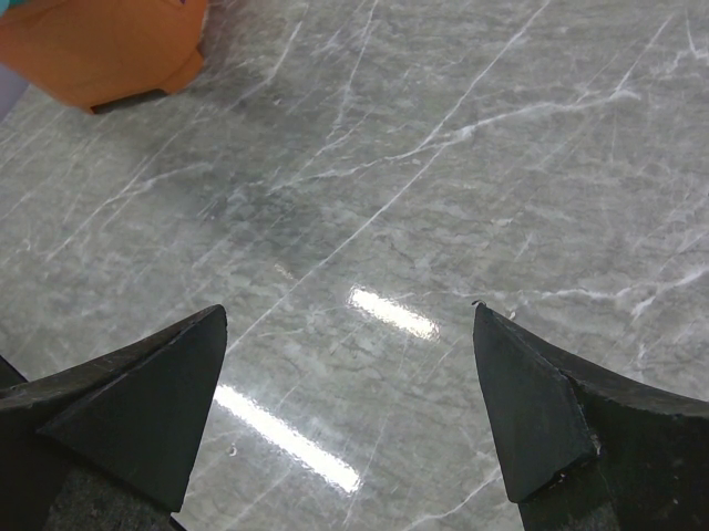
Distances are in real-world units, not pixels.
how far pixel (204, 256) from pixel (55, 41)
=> ~306 millimetres
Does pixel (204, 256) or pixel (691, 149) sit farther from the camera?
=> It's pixel (204, 256).
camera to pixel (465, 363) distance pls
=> 342 millimetres or so.
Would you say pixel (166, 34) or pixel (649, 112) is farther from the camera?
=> Pixel (166, 34).
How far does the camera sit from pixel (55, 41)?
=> The camera is 491 millimetres from pixel (55, 41).
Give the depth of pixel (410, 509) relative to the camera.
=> Pixel (410, 509) sits about 317 millimetres away.
